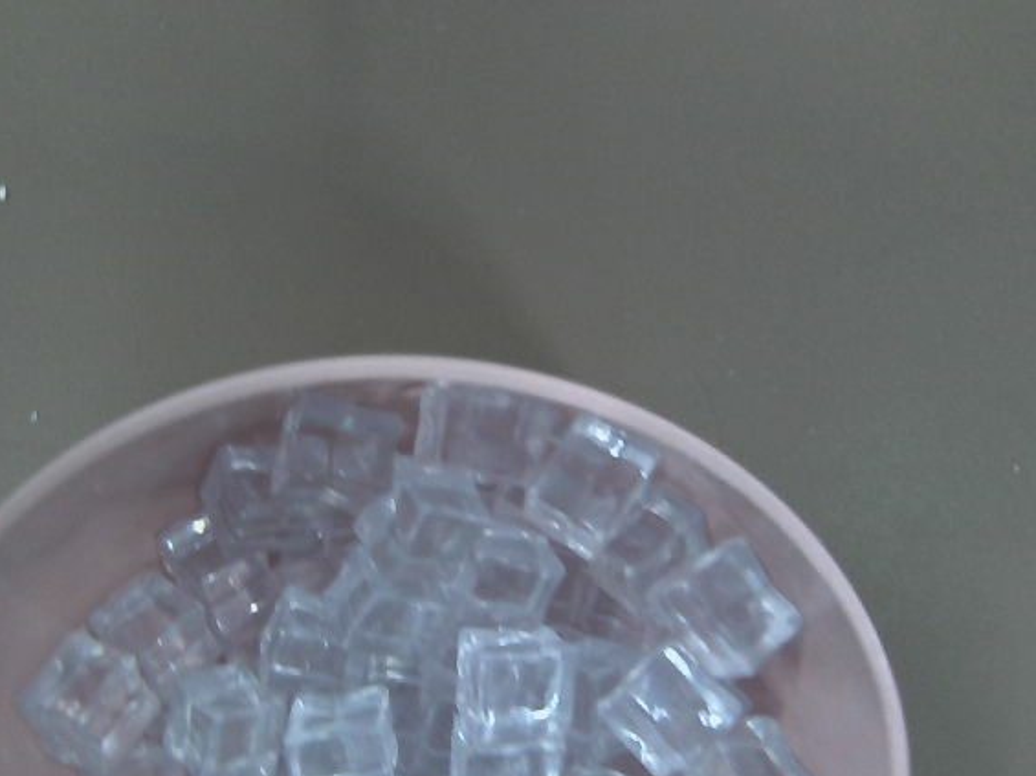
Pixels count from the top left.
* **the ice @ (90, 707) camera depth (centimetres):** 20.4
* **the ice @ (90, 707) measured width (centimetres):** 2.8
